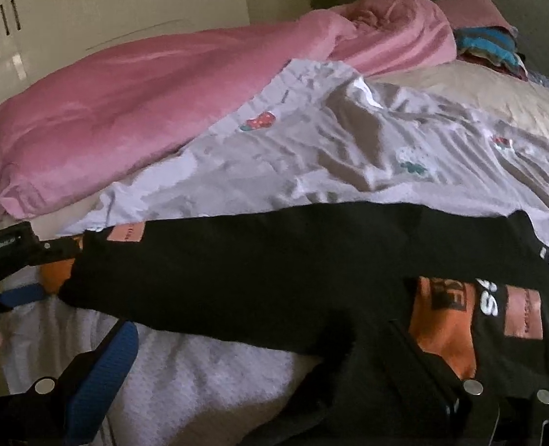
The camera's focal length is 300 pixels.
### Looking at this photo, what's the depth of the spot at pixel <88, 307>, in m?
0.224 meters

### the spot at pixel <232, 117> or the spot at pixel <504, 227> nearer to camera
the spot at pixel <504, 227>

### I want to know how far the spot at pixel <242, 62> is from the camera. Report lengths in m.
0.523 meters

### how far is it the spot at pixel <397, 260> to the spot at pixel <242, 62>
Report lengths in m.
0.478 meters

